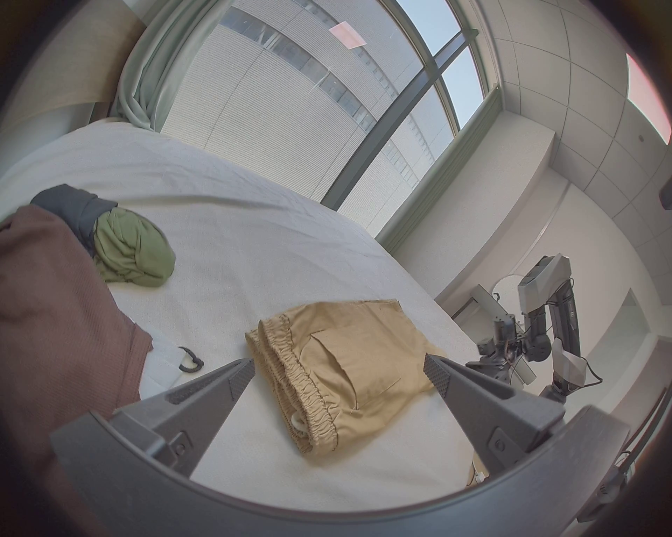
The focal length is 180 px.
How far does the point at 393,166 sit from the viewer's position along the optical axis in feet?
5.045

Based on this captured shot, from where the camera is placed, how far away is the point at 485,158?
155.4 centimetres

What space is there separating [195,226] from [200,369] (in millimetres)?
263

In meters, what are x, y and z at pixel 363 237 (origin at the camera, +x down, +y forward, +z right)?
(-0.212, 1.232, 0.193)

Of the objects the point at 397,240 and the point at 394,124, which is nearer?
the point at 394,124

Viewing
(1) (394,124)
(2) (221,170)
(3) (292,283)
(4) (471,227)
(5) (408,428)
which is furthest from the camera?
(4) (471,227)

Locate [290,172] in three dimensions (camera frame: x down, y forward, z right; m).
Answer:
(-0.701, 1.208, -0.326)

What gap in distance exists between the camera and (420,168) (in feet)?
5.623

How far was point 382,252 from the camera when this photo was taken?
126.3 cm

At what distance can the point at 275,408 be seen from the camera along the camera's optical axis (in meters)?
0.156

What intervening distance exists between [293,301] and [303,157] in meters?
1.239

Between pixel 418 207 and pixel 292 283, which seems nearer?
pixel 292 283

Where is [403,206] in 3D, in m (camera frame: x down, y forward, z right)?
(-0.657, 1.780, 0.714)

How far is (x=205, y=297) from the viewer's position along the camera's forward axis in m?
0.205

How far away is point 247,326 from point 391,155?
176.1cm

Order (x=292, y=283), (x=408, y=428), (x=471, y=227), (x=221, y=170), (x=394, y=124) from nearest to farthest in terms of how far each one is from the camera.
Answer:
1. (x=408, y=428)
2. (x=292, y=283)
3. (x=221, y=170)
4. (x=394, y=124)
5. (x=471, y=227)

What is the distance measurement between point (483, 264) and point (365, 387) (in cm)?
275.2

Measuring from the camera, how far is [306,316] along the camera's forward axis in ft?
0.776

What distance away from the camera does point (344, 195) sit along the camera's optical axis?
144.2cm

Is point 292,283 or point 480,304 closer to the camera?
point 292,283

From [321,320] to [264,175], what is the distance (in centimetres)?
121.1

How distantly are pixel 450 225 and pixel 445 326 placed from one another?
60.31 inches

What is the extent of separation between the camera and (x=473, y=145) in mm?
1563
